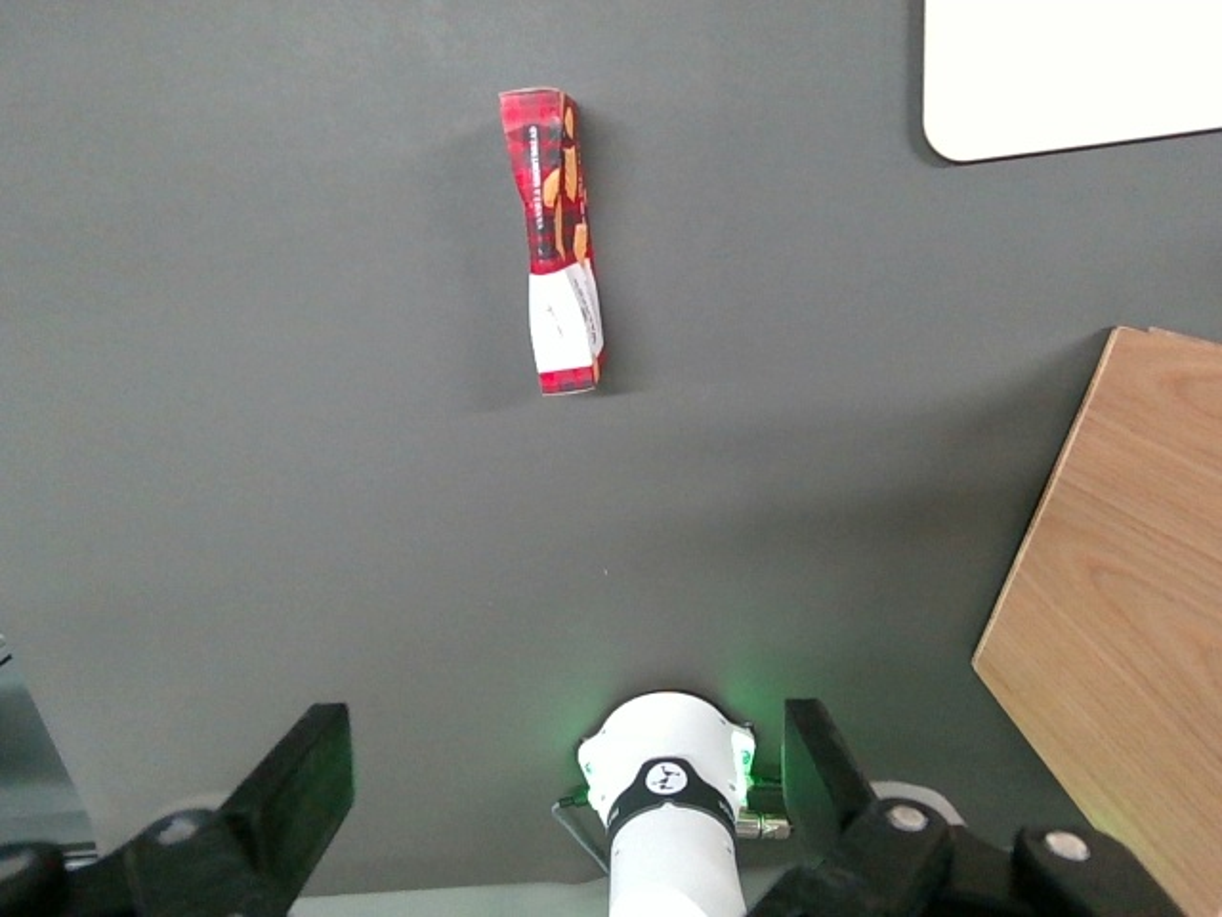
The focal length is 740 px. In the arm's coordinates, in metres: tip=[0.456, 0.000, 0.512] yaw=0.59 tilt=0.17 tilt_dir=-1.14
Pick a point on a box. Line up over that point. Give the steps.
Box: pixel (552, 243)
Spot straight below the gripper: (614, 337)
Error right in the image: about -0.041 m
Error up in the image: about 0.083 m
Image right, in the arm's axes = (cos(yaw), sin(yaw)) = (cos(0.59), sin(0.59)) = (0.831, 0.556)
Image up, in the arm's axes = (-sin(yaw), cos(yaw)) = (-0.556, 0.831)
Move = error right * image right + error up * image up = -0.041 * (0.831, 0.556) + 0.083 * (-0.556, 0.831) = (-0.080, 0.046) m
New position = tip + move = (0.456, 0.000) + (-0.080, 0.046) = (0.376, 0.046) m
Distance to move = sqrt((-0.080)^2 + 0.046^2) = 0.092 m
Lined up already (within 0.02 m)? 0.092 >= 0.02, so no
